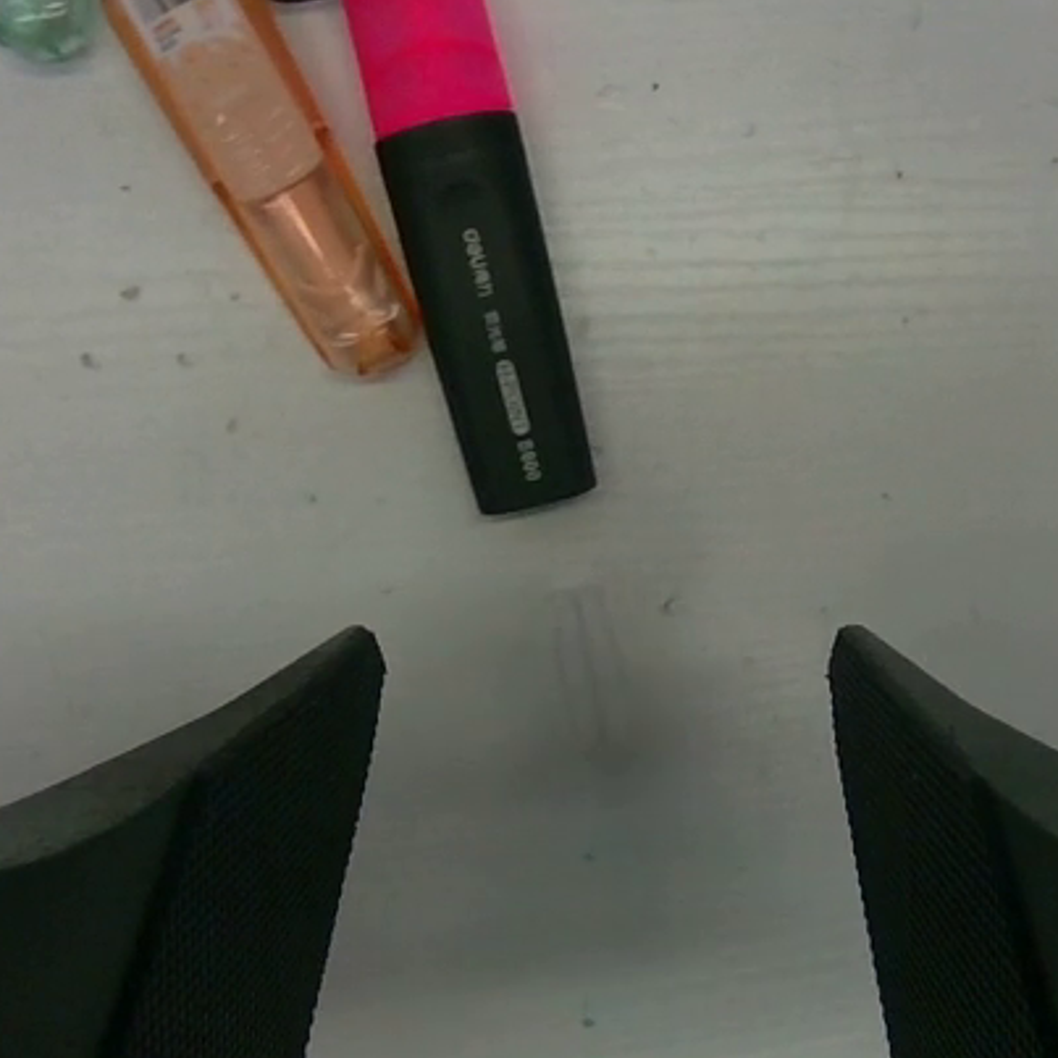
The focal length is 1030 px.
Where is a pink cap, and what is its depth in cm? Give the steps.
Location: (413, 3)
Opposite edges: (354, 52), (489, 18)
Span in the image = √((489 − 354)² + (52 − 18)²) = 139 px
Real span ≈ 2.6 cm
Distance = focal length × real span ÷ span in the image = 1030 × 2.6 ÷ 139 = 19.3 cm
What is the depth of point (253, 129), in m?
0.185
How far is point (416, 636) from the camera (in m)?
0.206
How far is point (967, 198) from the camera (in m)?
0.211
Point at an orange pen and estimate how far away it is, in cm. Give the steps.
Location: (187, 6)
Opposite edges: (213, 188), (325, 124)
Span in the image = √((325 − 213)² + (188 − 124)²) = 129 px
Real span ≈ 2.4 cm
Distance = focal length × real span ÷ span in the image = 1030 × 2.4 ÷ 129 = 19.2 cm
